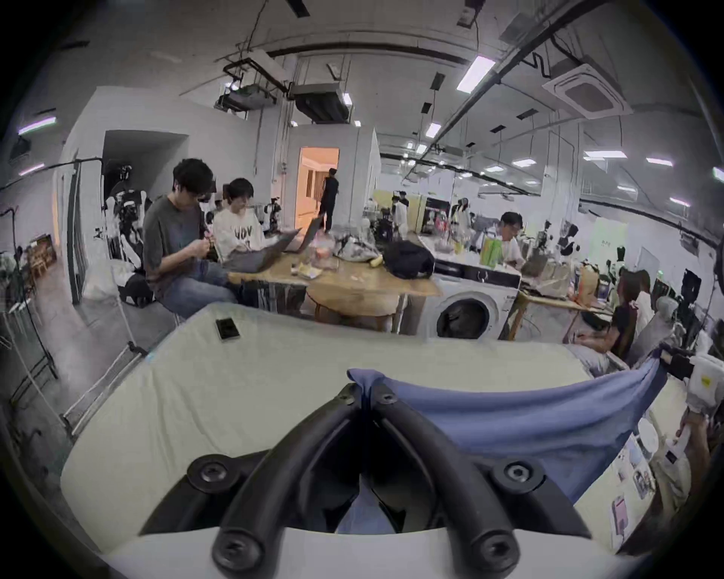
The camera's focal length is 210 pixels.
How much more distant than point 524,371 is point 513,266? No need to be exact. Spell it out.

Eighty-three centimetres.

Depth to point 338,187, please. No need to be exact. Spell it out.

Five hundred forty-two centimetres.

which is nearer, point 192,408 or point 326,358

Point 192,408.

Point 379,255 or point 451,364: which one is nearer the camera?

Point 451,364.

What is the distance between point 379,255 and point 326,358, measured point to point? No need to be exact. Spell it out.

Sixty-seven centimetres.

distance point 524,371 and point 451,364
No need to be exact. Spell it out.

Thirty-five centimetres.

